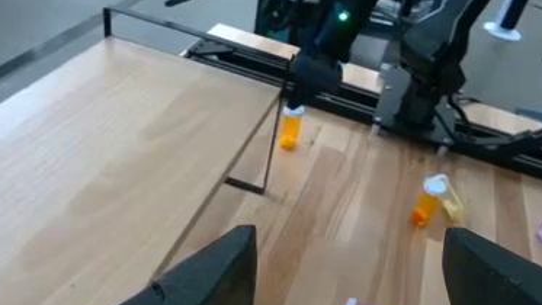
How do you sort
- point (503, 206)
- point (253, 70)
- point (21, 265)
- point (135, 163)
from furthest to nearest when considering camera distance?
point (253, 70), point (503, 206), point (135, 163), point (21, 265)

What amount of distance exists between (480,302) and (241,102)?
38.5 centimetres

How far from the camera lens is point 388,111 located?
72.0cm

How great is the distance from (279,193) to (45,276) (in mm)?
328

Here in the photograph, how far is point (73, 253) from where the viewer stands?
11.78 inches

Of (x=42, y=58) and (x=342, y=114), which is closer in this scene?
(x=342, y=114)

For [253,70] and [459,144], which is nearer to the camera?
[459,144]

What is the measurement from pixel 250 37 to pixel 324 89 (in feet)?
1.413

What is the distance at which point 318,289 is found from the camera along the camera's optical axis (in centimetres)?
47.4

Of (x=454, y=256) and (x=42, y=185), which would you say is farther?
(x=42, y=185)

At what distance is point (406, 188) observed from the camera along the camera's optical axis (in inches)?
24.21

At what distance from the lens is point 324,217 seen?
1.823 feet

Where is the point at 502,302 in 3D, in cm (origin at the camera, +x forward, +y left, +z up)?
(7.5, -3.9, -2.6)

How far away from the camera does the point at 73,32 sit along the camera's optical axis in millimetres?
2506

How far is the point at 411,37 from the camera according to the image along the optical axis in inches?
25.06

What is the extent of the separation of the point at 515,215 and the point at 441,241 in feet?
0.444

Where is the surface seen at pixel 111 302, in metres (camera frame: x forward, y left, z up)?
(0.276, 0.091, -0.086)

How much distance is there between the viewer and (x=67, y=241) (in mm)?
305

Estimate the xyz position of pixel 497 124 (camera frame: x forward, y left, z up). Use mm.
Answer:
(771, -388, 49)

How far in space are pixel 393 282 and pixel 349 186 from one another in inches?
5.92

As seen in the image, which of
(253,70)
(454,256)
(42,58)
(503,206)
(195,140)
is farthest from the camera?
(42,58)

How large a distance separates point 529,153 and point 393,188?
25.4 centimetres

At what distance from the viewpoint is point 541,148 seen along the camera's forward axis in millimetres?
693
